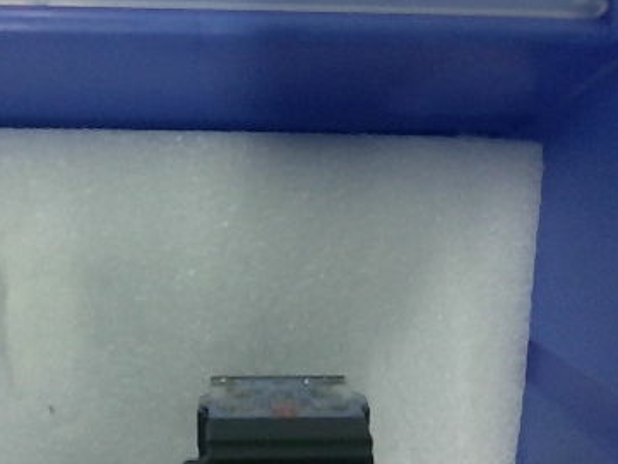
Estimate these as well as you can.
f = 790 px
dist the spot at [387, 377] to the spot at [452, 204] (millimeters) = 49
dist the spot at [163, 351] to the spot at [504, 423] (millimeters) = 96
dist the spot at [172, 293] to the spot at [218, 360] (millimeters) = 22
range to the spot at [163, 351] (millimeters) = 205
